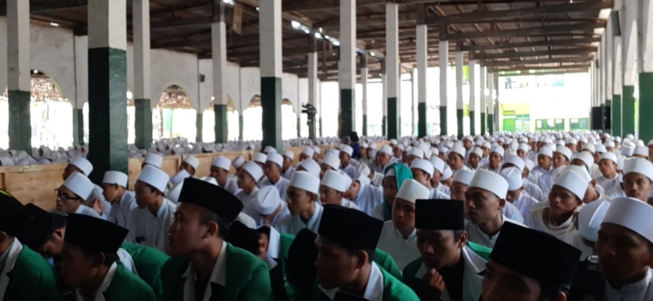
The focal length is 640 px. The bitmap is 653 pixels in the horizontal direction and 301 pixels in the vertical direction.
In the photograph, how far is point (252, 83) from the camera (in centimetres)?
3316

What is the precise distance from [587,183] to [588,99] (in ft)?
153

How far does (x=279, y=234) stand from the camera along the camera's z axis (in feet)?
13.2

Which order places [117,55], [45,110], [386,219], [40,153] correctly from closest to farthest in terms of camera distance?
1. [386,219]
2. [117,55]
3. [40,153]
4. [45,110]

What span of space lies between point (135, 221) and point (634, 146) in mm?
9202

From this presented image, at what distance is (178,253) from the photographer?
280 cm

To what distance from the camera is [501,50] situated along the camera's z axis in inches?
1288

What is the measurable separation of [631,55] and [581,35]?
40.7ft

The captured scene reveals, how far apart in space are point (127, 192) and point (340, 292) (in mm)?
4411

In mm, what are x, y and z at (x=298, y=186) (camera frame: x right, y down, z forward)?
(-221, 286, 5098)

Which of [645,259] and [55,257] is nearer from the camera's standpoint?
[645,259]

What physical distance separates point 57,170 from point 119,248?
5431 millimetres

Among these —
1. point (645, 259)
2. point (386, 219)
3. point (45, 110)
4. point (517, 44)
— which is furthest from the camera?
point (517, 44)

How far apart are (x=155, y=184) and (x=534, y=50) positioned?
31283 millimetres

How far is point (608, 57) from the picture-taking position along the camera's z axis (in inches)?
933

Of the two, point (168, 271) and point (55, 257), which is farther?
point (55, 257)

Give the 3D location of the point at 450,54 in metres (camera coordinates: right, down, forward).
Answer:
(6.57, -5.10, 33.91)

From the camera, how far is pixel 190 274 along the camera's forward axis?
113 inches

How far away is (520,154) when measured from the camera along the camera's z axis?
11.3 m

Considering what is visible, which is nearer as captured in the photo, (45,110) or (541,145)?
(541,145)

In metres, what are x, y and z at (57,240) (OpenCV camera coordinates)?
(-1.52, 0.51, 3.61)

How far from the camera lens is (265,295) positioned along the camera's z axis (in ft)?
9.14

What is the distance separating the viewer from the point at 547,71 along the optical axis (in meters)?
45.2
